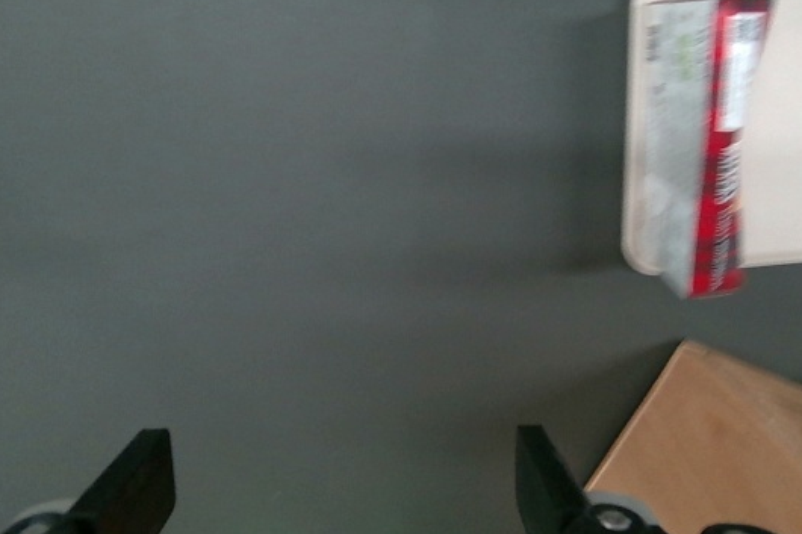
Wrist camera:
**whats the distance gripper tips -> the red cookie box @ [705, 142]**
0.36 metres

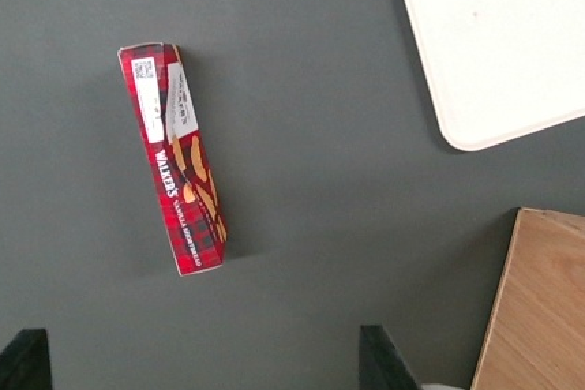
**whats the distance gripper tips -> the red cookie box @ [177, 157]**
0.33 metres

